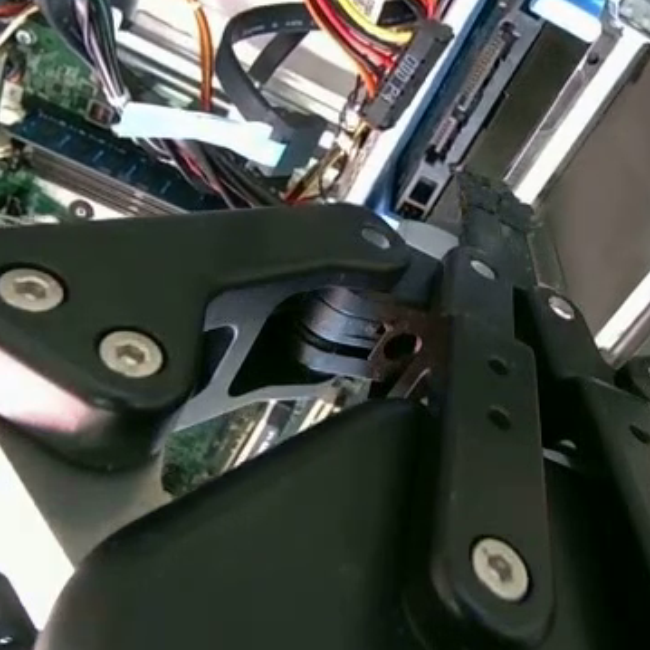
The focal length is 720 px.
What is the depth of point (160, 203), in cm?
33.1
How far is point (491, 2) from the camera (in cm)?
18.0
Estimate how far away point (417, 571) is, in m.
0.064
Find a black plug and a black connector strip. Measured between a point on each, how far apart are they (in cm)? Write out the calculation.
Black plug: at (402, 76), depth ≈ 14.7 cm
Black connector strip: at (453, 111), depth ≈ 18.5 cm
Difference in the image plane ≈ 1.2 cm
Depth difference = 18.5 - 14.7 = 3.8 cm
Straight-line distance = sqrt(difference in the image plane^2 + depth difference^2) = sqrt(1.2^2 + 3.8^2) = 4.0 cm
